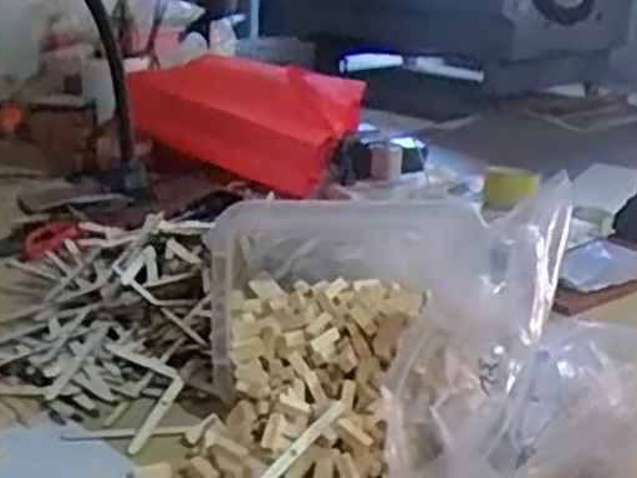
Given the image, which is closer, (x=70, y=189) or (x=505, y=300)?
(x=505, y=300)

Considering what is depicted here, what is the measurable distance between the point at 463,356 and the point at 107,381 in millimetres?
312

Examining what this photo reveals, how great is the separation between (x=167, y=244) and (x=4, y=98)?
71.2cm

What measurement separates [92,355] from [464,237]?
0.452 metres

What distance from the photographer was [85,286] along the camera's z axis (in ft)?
3.052

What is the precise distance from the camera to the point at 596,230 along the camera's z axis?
1.274 m

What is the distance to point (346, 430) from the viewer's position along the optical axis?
0.703m

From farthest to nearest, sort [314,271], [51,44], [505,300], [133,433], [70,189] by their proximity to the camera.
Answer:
1. [51,44]
2. [70,189]
3. [314,271]
4. [133,433]
5. [505,300]

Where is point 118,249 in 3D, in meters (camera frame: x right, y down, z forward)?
(-0.213, 0.011, 0.953)

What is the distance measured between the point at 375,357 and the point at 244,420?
125 mm

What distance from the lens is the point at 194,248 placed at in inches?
35.79

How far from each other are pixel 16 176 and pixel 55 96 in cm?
18.8

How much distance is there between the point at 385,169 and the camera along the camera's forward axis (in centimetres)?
153.9

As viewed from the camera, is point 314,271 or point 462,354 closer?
point 462,354

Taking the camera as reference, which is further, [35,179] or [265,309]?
[35,179]

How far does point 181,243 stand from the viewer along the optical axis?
92.1cm

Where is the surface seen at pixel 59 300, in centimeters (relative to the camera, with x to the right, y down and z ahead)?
(-27.2, 6.5, 93.8)

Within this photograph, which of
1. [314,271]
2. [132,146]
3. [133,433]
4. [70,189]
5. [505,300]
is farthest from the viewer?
[132,146]

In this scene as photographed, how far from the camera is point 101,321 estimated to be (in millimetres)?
850

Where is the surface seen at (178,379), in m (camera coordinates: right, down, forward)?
(-0.124, 0.124, 0.794)

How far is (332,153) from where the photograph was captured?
1.604 meters

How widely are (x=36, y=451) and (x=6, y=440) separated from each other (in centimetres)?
3.8

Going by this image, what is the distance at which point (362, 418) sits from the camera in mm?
713
